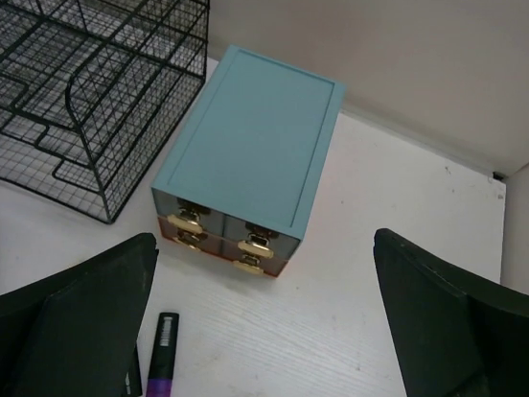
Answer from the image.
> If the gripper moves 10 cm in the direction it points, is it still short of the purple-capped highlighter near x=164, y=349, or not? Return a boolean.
False
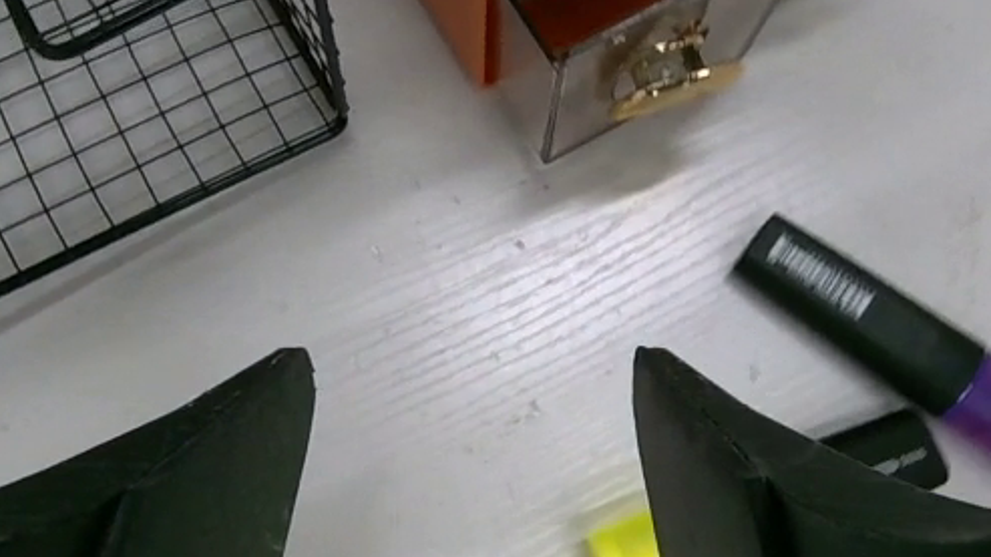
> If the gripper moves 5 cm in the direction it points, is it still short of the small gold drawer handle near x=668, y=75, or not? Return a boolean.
True
